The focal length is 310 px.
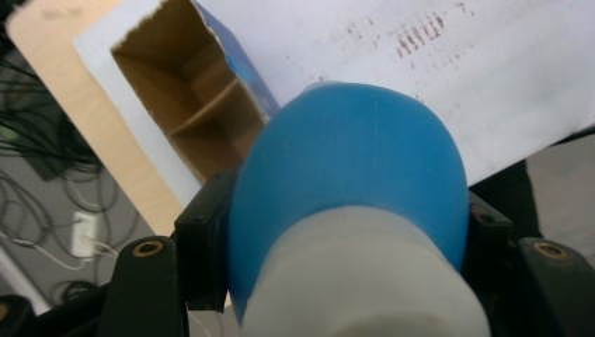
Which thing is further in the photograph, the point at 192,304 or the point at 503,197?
the point at 503,197

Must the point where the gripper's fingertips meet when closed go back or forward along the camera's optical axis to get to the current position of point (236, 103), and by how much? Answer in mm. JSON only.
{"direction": "forward", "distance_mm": 356}

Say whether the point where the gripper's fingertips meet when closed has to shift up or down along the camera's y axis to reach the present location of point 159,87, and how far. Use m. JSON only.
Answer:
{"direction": "up", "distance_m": 0.108}

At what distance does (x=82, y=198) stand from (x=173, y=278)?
152.5cm

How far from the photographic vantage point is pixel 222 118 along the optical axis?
1.564ft

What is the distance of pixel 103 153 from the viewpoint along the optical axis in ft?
1.711

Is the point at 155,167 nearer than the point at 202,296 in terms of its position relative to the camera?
No

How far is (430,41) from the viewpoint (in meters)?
0.442

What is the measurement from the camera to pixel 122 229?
4.337ft

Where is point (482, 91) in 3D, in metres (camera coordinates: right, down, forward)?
(0.279, -0.117, 0.458)

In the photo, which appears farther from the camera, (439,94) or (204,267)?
(439,94)

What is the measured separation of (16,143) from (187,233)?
162.9 centimetres

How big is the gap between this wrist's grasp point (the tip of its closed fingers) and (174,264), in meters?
0.062

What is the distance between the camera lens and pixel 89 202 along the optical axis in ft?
4.244

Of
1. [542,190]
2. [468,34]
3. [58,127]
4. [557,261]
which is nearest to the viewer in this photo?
[557,261]

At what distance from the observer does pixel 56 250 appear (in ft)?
4.525

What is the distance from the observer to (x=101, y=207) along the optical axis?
129.6cm

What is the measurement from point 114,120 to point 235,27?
0.254m

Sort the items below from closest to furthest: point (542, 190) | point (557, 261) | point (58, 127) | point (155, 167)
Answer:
point (557, 261), point (155, 167), point (542, 190), point (58, 127)

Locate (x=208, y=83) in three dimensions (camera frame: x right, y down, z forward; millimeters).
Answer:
(-139, -133, 472)

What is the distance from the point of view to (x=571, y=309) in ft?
0.172

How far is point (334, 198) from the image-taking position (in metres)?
0.067

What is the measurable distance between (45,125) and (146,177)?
40.62 inches

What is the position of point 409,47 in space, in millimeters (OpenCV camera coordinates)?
(163, -179, 445)

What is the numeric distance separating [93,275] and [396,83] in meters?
1.579

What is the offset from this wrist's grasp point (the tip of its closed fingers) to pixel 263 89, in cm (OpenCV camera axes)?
(-5.6, -11.5, 29.7)

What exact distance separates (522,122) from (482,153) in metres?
0.074
